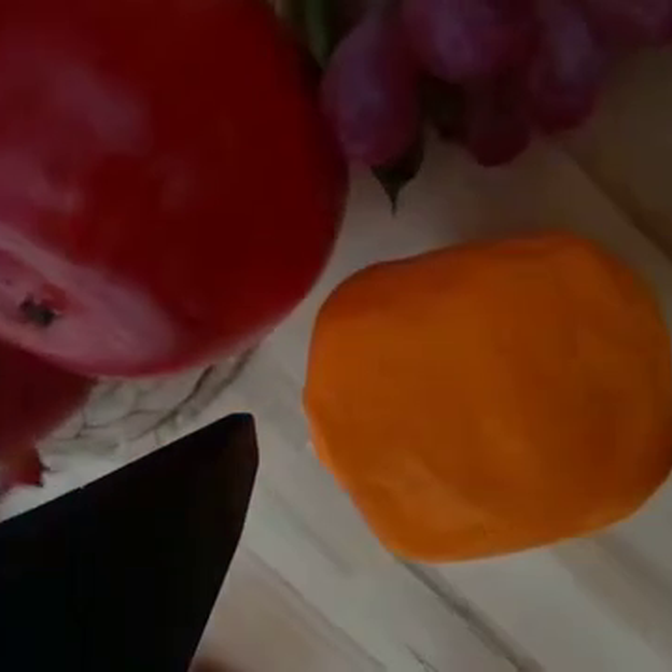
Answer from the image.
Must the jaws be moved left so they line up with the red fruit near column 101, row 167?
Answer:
Yes.
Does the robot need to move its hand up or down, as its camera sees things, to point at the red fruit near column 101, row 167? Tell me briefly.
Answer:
Shift up, then it points at the red fruit near column 101, row 167.
